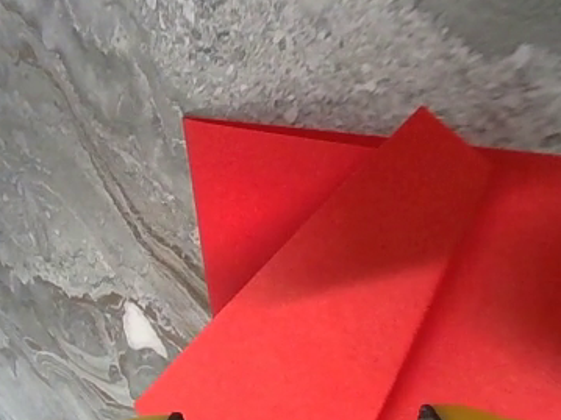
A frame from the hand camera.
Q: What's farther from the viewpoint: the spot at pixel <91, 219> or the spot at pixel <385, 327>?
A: spot at pixel <91, 219>
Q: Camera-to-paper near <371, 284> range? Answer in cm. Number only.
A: 10.4
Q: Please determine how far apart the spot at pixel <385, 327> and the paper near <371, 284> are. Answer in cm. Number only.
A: 0.8
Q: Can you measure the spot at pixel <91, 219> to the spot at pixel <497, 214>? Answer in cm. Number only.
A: 13.4
